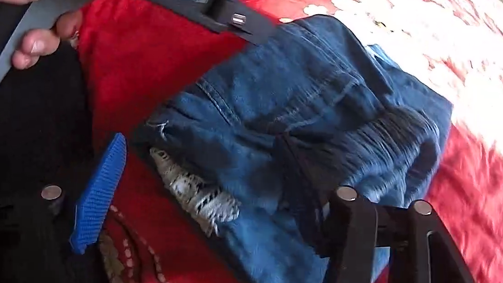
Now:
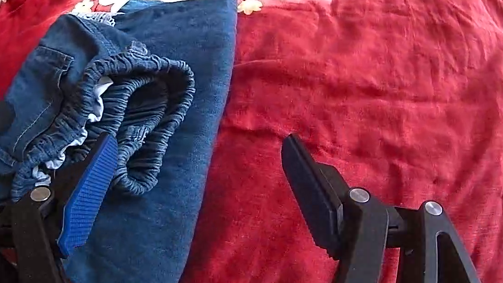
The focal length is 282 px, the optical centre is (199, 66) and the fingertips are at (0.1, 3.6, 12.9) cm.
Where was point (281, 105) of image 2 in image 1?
[451, 208]
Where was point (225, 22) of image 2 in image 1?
[446, 125]
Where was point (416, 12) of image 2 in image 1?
out of view
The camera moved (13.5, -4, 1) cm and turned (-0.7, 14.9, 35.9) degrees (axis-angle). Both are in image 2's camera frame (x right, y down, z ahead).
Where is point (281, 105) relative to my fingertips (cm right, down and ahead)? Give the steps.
In image 1: (451, 208)
Lens distortion: too large to triangulate
Depth ≈ 17.3 cm
Right of the camera ≈ 5.3 cm
Down from the camera ≈ 2.5 cm
From the fingertips = (right, down, depth) - fingertips = (5.3, 2.5, 17.3) - (0.1, 3.6, 12.9) = (5.2, -1.1, 4.4) cm
Between the fingers? no
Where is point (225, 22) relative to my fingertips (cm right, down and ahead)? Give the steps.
In image 1: (446, 125)
Lens distortion: too large to triangulate
Depth ≈ 20.8 cm
Right of the camera = (x - centre x) * depth / focal length = (225 - 199) * 20.8 / 282 = 1.9 cm
Down from the camera = (y - centre y) * depth / focal length = (22 - 66) * 20.8 / 282 = -3.2 cm
From the fingertips = (right, down, depth) - fingertips = (1.9, -3.2, 20.8) - (0.1, 3.6, 12.9) = (1.8, -6.8, 7.9) cm
Between the fingers? no
